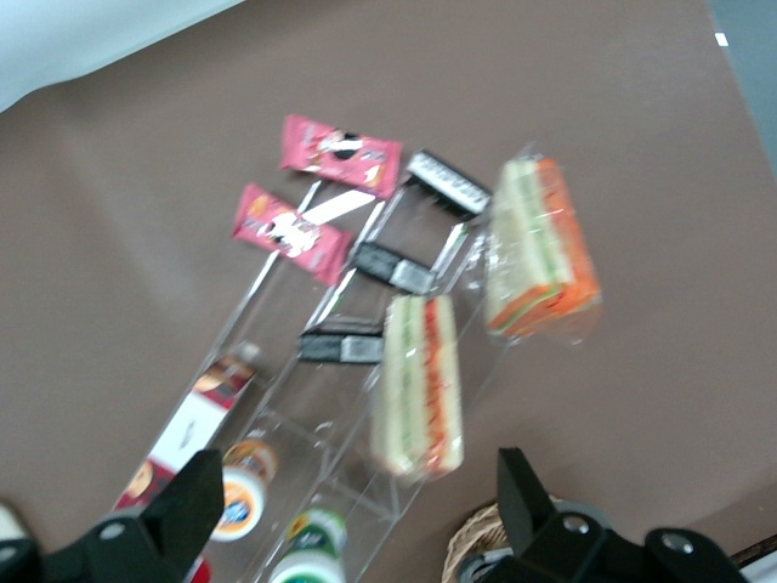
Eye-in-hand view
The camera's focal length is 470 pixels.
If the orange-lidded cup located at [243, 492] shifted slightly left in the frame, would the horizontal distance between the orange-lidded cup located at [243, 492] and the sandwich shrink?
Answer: no
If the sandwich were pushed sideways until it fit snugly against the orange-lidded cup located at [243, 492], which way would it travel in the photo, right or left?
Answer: left
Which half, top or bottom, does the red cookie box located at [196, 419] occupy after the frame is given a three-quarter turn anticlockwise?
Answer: top
